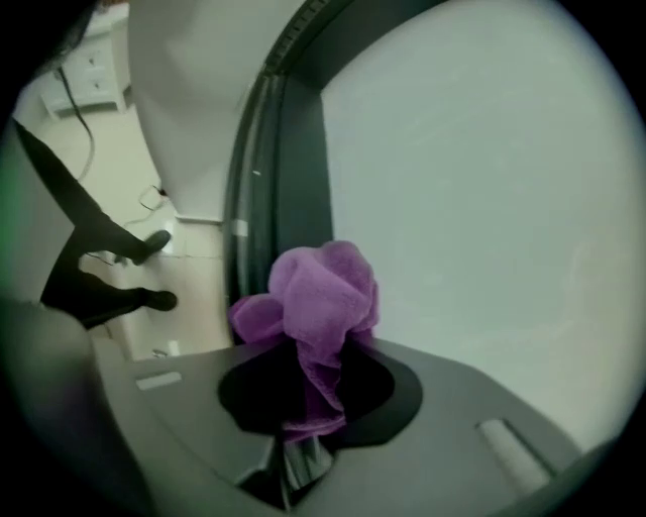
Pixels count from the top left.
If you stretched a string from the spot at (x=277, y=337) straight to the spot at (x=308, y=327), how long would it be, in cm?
2.2
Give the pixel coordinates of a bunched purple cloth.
(x=314, y=298)
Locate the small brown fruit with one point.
Not in frame.
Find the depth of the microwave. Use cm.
No microwave visible.
